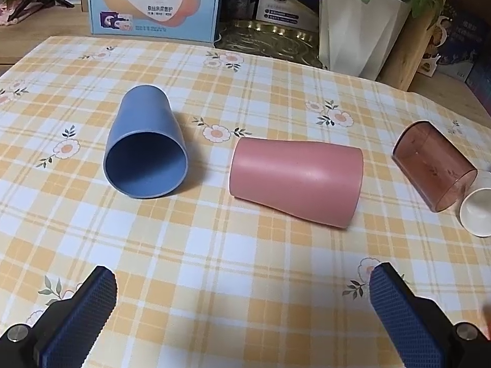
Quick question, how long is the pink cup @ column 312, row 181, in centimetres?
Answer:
Maybe 10.4 centimetres.
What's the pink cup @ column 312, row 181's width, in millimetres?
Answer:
Maybe 62 millimetres.
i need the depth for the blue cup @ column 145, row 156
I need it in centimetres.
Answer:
Close to 29.3 centimetres.
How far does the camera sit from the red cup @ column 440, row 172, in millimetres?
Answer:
Estimated at 290 millimetres.
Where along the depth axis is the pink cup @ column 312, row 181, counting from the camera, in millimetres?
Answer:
Looks like 240 millimetres.
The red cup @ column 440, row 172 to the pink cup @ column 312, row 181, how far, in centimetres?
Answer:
Estimated: 16.6 centimetres.
